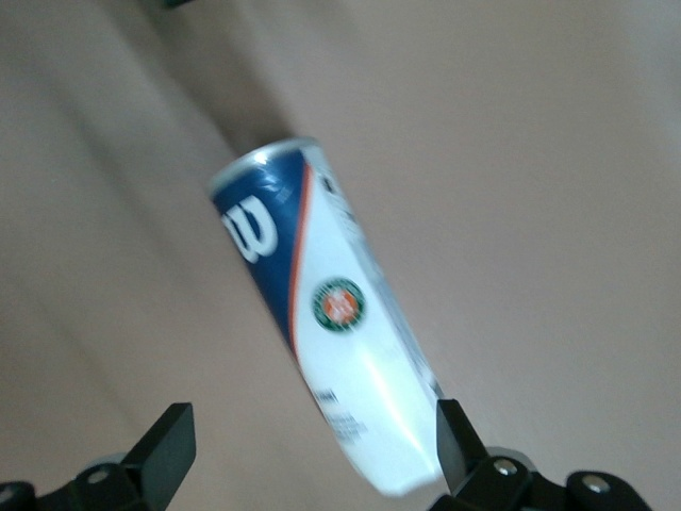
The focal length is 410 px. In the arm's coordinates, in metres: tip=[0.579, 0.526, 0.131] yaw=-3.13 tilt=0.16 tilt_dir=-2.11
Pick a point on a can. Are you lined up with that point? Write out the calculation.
Can: pixel (319, 363)
Where the gripper would land: (313, 368)
Offset right in the picture ≈ 0.003 m
Offset up in the picture ≈ 0.003 m
Picture right, in the arm's axes = (cos(yaw), sin(yaw)) = (cos(-3.13), sin(-3.13)) = (-1.000, -0.012)
Picture up, in the arm's axes = (-sin(yaw), cos(yaw)) = (0.012, -1.000)
Move = offset right × picture right + offset up × picture up = 0.003 × (-1.000, -0.012) + 0.003 × (0.012, -1.000) = (-0.003, -0.003) m
Target = tip + move = (0.579, 0.526) + (-0.003, -0.003) = (0.576, 0.523) m
Length of the move = √((-0.003)² + (-0.003)²) = 0.004 m
Lined up (within 0.02 m)? 0.004 < 0.02, so yes
